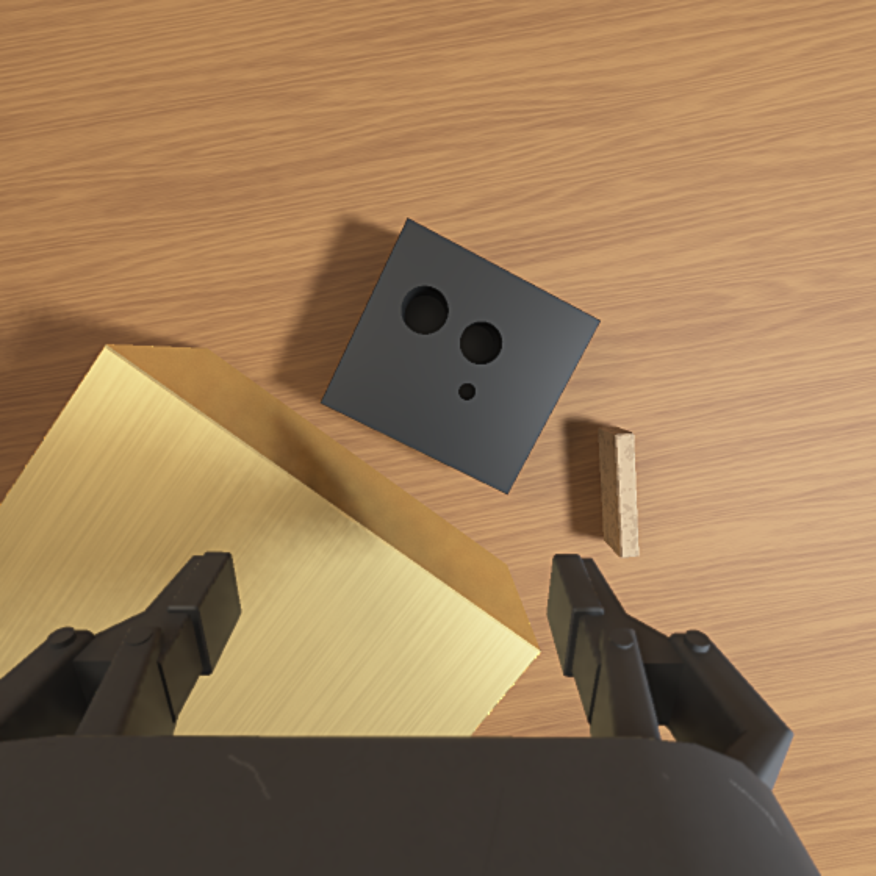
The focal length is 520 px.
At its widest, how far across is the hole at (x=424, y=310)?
0.020 metres
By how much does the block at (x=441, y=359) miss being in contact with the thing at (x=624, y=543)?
0.034 metres
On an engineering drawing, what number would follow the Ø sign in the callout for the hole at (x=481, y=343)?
0.018 metres
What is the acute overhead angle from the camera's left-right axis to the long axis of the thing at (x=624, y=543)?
84 degrees
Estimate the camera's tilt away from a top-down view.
9 degrees
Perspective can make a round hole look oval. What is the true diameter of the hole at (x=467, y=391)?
0.008 metres
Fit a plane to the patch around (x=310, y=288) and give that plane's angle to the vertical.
90 degrees
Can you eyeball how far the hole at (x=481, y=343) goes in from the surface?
0.031 metres
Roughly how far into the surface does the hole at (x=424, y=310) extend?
0.035 metres
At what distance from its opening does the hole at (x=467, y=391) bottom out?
0.011 metres
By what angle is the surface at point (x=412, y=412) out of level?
0 degrees
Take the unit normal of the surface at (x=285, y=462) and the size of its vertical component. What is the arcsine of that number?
1 degree
